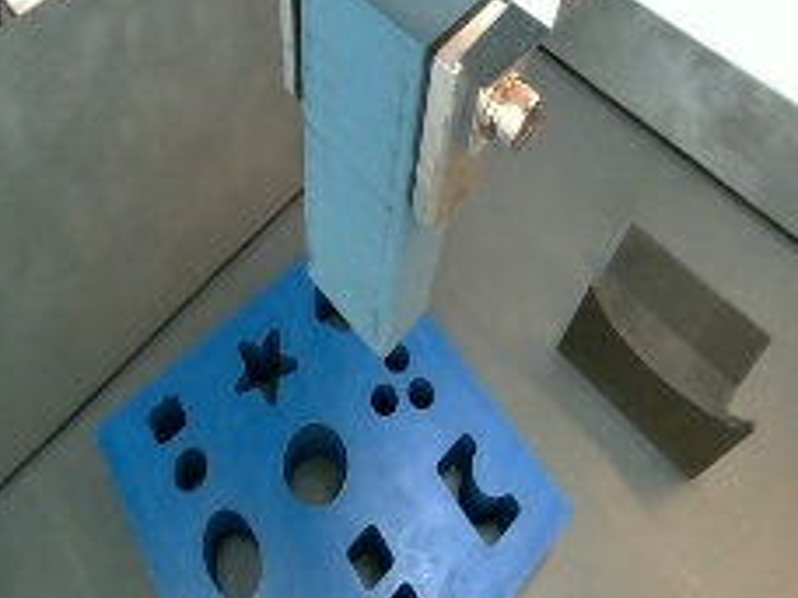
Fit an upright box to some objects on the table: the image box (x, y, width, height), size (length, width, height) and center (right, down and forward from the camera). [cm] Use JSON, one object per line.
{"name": "dark gray curved block", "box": [560, 227, 210, 249], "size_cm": [11.8, 11.1, 6.4], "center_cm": [21.0, 0.8, 45.7]}

